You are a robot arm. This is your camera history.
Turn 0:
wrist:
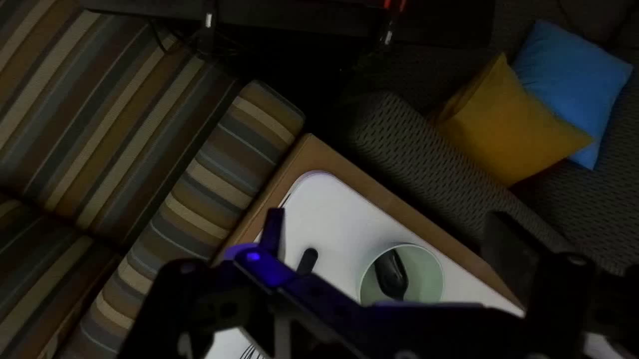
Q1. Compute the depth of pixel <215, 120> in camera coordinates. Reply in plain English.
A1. Roughly 79.6cm.

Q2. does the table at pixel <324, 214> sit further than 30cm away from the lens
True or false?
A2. True.

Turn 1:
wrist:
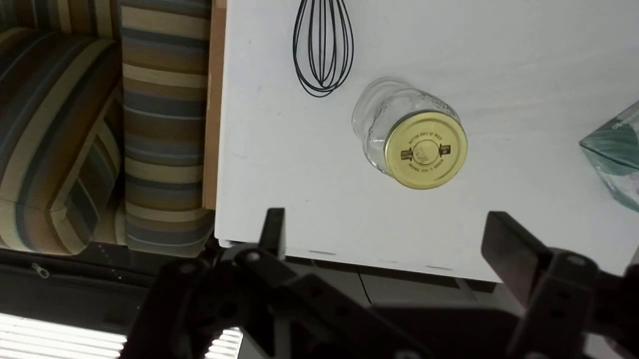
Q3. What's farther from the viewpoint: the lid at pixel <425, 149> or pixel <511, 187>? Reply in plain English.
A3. I think pixel <511, 187>.

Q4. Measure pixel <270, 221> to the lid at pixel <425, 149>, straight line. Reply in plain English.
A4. My estimate is 19.7cm.

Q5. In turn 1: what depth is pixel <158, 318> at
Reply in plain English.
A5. Estimated at 8.7cm.

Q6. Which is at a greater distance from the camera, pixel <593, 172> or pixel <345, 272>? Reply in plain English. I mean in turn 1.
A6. Pixel <345, 272> is further.

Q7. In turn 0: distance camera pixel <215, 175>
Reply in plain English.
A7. Looks like 62.4cm.

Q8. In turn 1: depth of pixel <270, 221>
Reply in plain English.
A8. Looks like 13.9cm.

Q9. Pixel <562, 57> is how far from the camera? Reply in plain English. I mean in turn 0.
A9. Roughly 82.3cm from the viewpoint.

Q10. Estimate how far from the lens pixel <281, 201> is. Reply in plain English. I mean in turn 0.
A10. About 62.9cm.

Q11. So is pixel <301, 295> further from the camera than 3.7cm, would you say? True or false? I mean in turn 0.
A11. True.

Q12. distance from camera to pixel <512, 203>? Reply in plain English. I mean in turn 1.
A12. About 50.8cm from the camera.

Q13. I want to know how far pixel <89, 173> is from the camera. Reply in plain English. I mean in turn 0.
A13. It's about 74.9cm away.

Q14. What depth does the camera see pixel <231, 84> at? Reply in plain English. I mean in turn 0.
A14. About 79.6cm.

